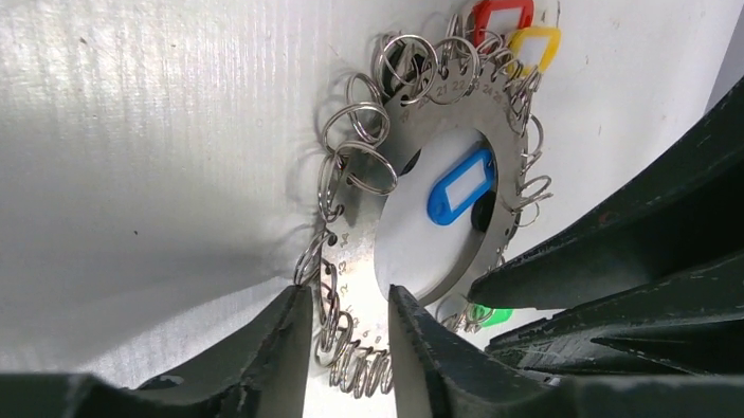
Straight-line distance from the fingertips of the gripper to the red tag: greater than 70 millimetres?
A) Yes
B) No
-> A) Yes
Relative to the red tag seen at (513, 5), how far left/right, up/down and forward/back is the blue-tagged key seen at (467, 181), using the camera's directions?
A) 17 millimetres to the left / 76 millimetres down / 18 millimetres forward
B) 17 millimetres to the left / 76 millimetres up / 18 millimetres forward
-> A) 17 millimetres to the left / 76 millimetres down / 18 millimetres forward
